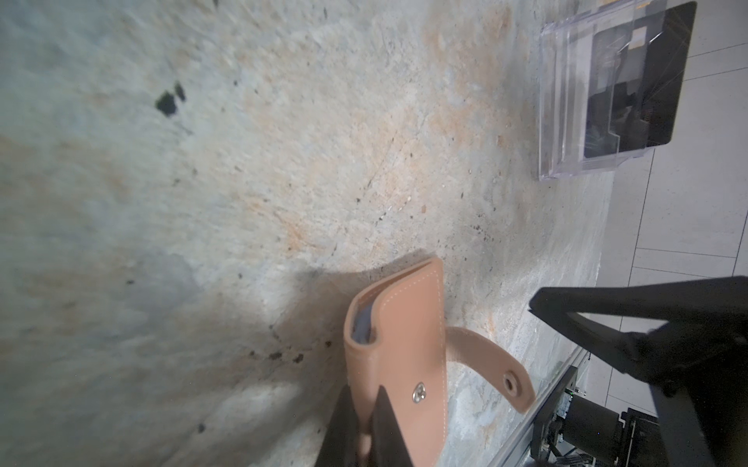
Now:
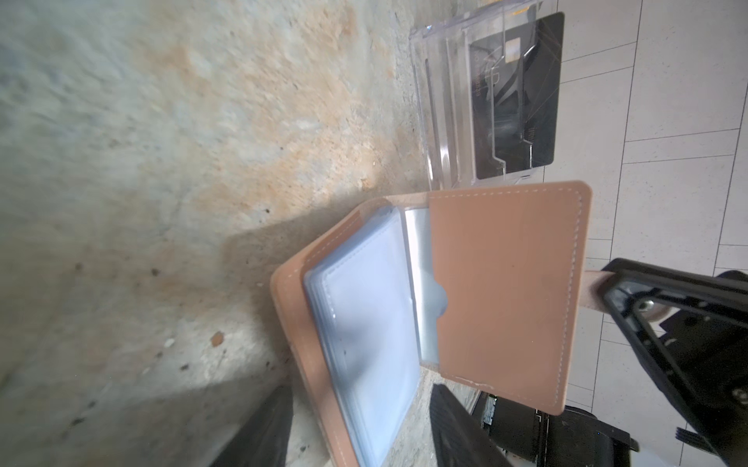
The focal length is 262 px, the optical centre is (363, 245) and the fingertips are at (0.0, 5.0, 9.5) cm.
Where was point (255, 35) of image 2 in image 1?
[463, 27]
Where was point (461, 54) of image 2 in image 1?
[582, 44]
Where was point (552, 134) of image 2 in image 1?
[672, 114]
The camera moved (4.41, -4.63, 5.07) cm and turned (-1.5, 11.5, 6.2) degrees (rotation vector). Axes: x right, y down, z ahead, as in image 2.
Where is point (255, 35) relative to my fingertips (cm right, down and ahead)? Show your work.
In image 1: (463, 27)
Lens distortion: small
Corrected for the turn = (463, 27) rotated by (1.5, -11.5, -6.2) degrees = (385, 19)
Parallax in x = 385 - 255 = 130 px
Pixels from centre = 385 - 363 = 22 px
Depth = (focal length × move right - pixels from centre × move ahead) / parallax = (262 × 4.41 - 22 × 5.07) / 130 = (1155.42 - 111.54) / 130 = 1043.88 / 130 = 8.0 cm
Right of the camera ≈ -3.3 cm
Down from the camera ≈ -6.0 cm
Offset = (right, down, depth) - fingertips = (-3.3, -6.0, 8.0) - (0.0, 5.0, 9.5) = (-3.3, -11.0, -1.5) cm
Between the fingers? no
